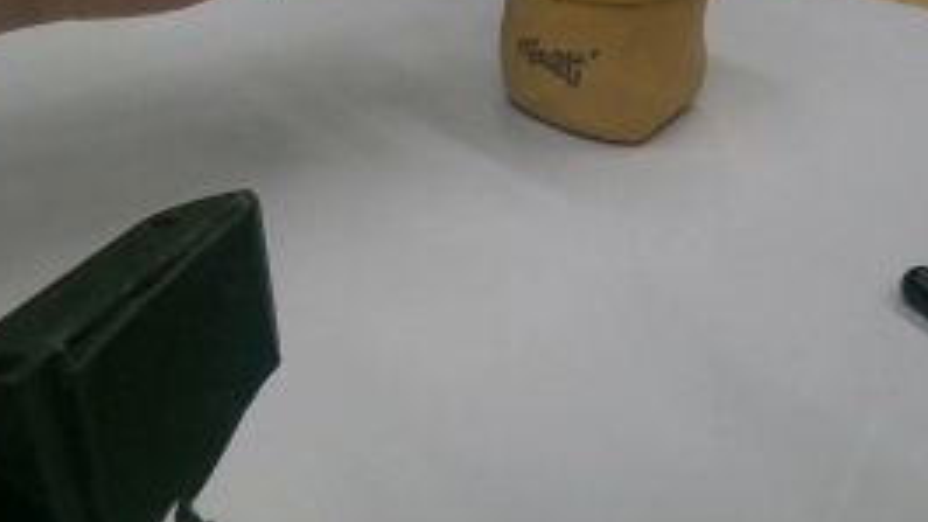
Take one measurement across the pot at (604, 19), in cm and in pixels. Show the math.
True span ≈ 7.4 cm
Edges: (506, 9), (702, 23)
Span in the image = sqrt((702 - 506)^2 + (23 - 9)^2) = 196 px
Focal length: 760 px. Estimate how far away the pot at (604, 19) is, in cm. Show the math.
Depth = focal length * true span / span in the image = 760 * 7.4 / 196 = 28.7 cm
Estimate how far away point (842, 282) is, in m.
0.236
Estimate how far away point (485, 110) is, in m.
0.324
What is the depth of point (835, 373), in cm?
20.6
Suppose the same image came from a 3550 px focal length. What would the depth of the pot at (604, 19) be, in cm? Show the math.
Depth = focal length * true span / span in the image = 3550 * 7.4 / 196 = 134.0 cm
